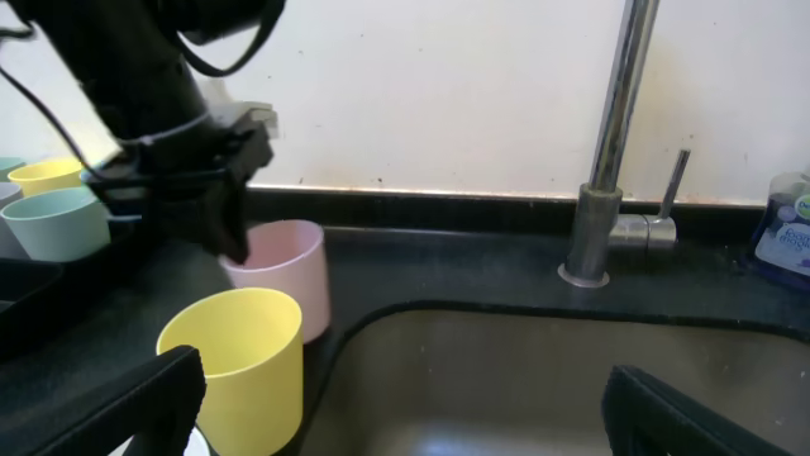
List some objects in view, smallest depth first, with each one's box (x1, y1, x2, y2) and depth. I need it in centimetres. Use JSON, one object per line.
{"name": "yellow cup", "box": [157, 288, 302, 456], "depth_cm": 26.8}
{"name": "black dish rack", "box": [0, 222, 156, 362], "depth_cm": 34.0}
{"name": "metal faucet", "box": [558, 0, 690, 288], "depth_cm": 37.1}
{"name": "sink", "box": [301, 310, 810, 456], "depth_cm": 37.3}
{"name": "light green cup", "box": [0, 186, 110, 262], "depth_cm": 37.4}
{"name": "dish soap bottle", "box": [749, 170, 810, 290], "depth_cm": 39.2}
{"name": "yellow cup", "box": [8, 158, 82, 196], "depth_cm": 49.7}

